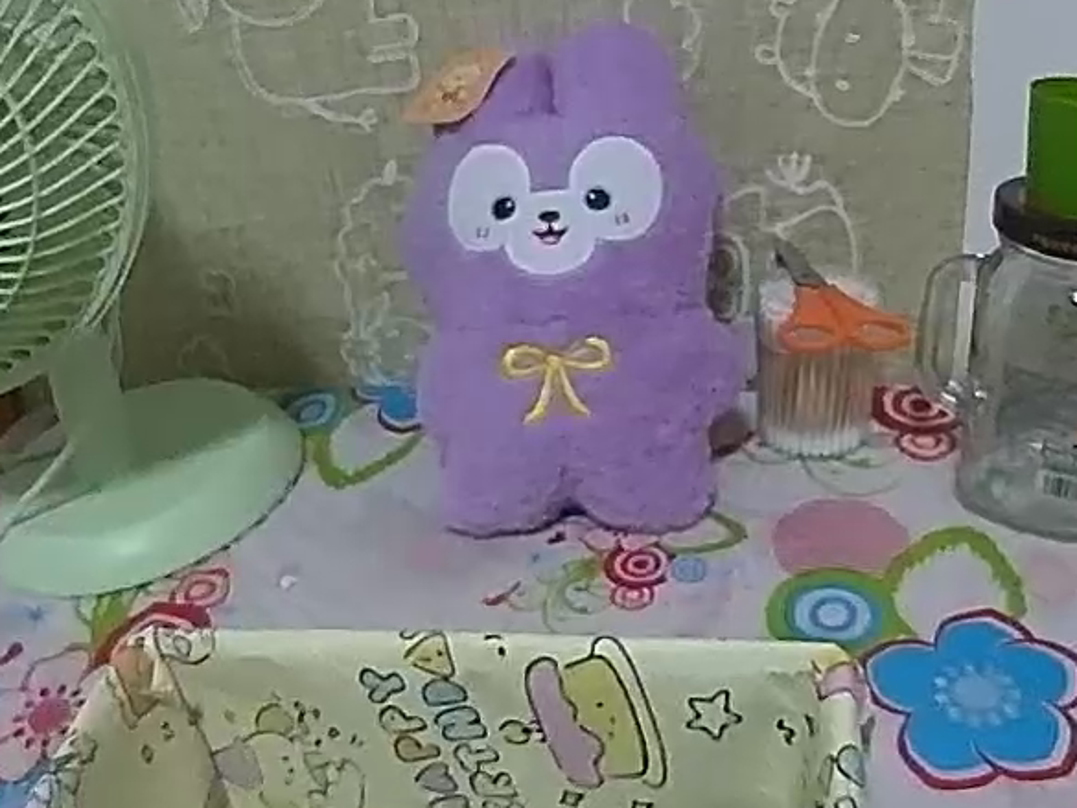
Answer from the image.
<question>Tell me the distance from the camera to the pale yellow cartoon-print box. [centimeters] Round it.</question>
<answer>28 centimetres.</answer>
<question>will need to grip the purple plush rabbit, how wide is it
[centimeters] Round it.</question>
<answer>12 centimetres.</answer>
